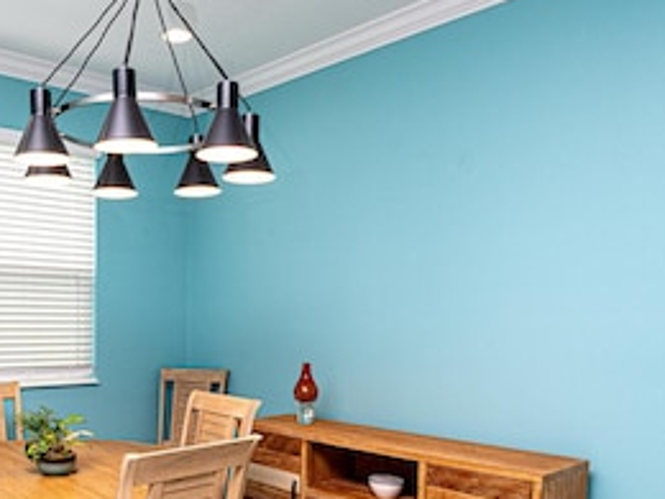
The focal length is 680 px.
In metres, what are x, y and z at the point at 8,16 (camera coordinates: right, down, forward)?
(-1.59, -1.14, 3.23)

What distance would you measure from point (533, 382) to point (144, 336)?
2392mm

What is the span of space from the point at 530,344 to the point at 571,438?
0.42m

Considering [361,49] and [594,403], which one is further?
[361,49]

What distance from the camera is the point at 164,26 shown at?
11.4ft

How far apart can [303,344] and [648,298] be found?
1725mm

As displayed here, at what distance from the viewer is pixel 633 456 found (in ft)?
9.47

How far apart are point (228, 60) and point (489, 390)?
233 cm

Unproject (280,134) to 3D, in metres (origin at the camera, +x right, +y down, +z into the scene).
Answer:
(-0.36, -0.67, 4.28)

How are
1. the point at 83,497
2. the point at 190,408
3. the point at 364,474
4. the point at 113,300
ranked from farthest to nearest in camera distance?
the point at 113,300
the point at 364,474
the point at 190,408
the point at 83,497

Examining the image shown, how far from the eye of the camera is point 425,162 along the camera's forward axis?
3615mm

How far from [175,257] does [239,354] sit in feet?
2.75

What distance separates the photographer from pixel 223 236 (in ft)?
14.8

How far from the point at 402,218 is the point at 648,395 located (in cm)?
134

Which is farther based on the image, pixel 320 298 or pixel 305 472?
pixel 320 298

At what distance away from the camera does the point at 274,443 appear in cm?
341

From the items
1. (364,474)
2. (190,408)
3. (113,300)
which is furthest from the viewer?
(113,300)

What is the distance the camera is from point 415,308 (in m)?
3.57

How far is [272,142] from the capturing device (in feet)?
14.2

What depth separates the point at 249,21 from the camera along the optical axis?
3616 mm

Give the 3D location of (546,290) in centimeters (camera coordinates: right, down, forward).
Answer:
(84, 20, 319)

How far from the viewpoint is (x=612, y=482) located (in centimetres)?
292

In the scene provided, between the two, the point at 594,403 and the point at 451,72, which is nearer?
the point at 594,403
